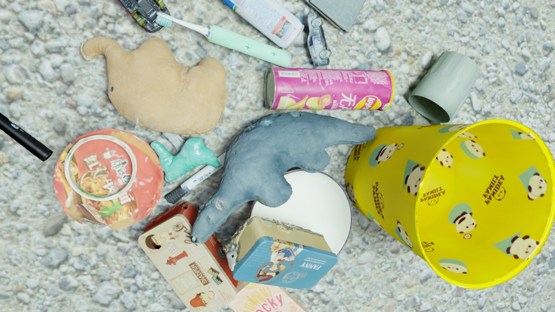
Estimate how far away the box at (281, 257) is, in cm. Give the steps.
Edge pixels: (228, 243), (330, 269)
Physical span parallel to the image plane ≈ 16.3 cm
Apparent span = sqrt((330 - 228)^2 + (269 - 243)^2) = 105 px
Focal length ≈ 400 px
Depth = focal length * physical span / apparent span = 400 * 16.3 / 105 = 62.1 cm
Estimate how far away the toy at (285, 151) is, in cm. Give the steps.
Edge pixels: (194, 242), (358, 124)
Physical span parallel to the image plane ≈ 32.4 cm
Apparent span = sqrt((358 - 194)^2 + (242 - 124)^2) = 202 px
Depth = focal length * physical span / apparent span = 400 * 32.4 / 202 = 64.2 cm
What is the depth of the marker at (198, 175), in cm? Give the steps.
Edge pixels: (167, 201), (224, 160)
Physical span parallel to the image plane ≈ 11.7 cm
Apparent span = sqrt((224 - 167)^2 + (201 - 160)^2) = 70 px
Depth = focal length * physical span / apparent span = 400 * 11.7 / 70 = 66.9 cm
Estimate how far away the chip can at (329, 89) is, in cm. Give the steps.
Edge pixels: (264, 88), (394, 89)
Physical span parallel to the image plane ≈ 22.0 cm
Apparent span = sqrt((394 - 264)^2 + (89 - 88)^2) = 130 px
Depth = focal length * physical span / apparent span = 400 * 22.0 / 130 = 67.7 cm
